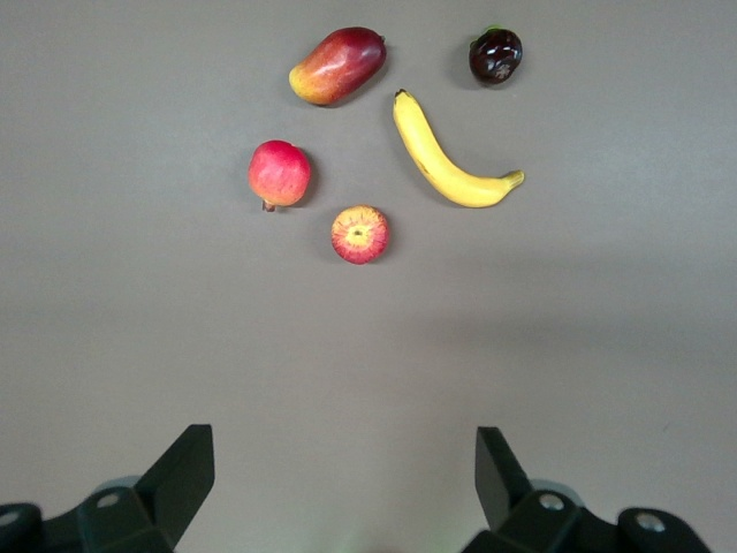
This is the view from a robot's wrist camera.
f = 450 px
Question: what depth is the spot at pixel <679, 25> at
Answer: 21.1 inches

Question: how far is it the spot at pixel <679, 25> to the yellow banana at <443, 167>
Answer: 13.0 inches

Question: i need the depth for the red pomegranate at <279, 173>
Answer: 20.8 inches

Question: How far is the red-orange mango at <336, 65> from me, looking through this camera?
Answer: 20.5 inches

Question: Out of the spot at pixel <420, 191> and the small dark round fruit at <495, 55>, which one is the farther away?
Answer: the spot at pixel <420, 191>

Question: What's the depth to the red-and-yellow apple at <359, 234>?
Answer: 21.3 inches

